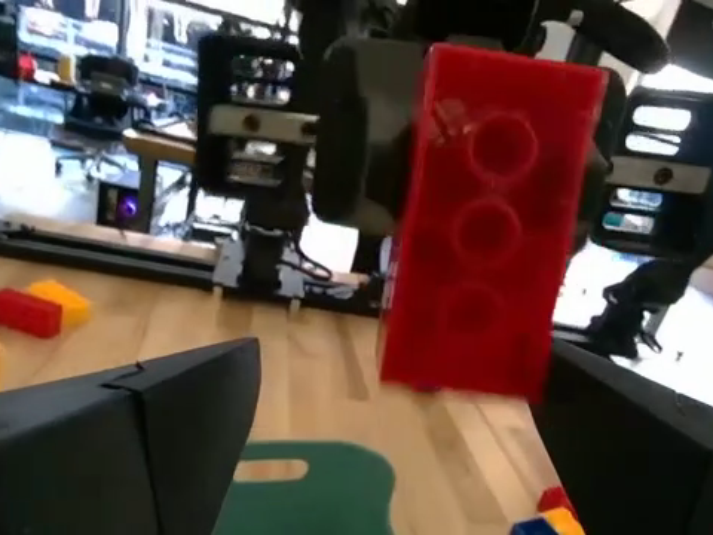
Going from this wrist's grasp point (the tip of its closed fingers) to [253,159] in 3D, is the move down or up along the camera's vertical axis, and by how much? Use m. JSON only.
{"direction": "up", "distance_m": 0.060}

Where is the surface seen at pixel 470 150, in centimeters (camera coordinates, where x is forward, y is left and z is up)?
(8.2, -1.9, 2.0)

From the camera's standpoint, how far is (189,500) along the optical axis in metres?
0.07

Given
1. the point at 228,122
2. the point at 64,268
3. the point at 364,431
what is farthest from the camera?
the point at 64,268

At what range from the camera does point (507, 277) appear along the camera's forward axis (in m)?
0.09

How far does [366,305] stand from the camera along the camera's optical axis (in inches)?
27.84

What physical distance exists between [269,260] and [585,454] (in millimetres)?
622

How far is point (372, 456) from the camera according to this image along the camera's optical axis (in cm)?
30.6

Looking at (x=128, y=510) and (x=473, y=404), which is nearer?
(x=128, y=510)

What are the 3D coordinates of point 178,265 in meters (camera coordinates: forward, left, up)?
(0.686, 0.256, 0.003)

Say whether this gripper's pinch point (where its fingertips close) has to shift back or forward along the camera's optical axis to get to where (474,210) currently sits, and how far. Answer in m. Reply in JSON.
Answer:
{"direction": "back", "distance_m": 0.026}

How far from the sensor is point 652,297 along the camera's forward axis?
757 millimetres

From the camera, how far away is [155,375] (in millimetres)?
72

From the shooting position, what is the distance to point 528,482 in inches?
17.55

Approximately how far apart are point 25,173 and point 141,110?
1036 millimetres

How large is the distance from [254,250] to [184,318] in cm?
14.9

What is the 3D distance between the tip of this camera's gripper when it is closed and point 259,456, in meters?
0.21

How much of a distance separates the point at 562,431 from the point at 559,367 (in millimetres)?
12

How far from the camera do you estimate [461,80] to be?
80 mm

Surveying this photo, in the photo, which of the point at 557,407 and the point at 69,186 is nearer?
the point at 557,407

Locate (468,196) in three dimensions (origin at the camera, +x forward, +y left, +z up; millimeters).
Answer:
(83, -19, 12)

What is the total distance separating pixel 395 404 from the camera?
20.14 inches

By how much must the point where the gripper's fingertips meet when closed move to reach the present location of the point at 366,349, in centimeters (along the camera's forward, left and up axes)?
(50.4, -0.5, -8.5)

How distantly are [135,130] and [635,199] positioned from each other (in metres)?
2.02

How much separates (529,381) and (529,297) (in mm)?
16

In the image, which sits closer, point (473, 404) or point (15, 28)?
point (473, 404)

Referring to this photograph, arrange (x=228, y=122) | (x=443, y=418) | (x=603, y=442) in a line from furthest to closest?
(x=443, y=418) → (x=228, y=122) → (x=603, y=442)
